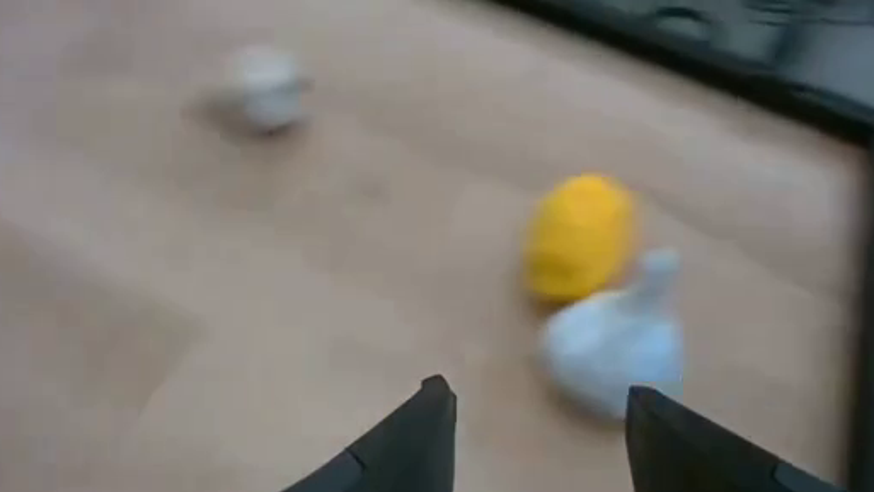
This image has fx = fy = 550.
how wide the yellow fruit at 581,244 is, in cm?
5.1
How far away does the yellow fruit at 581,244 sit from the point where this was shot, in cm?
24.4
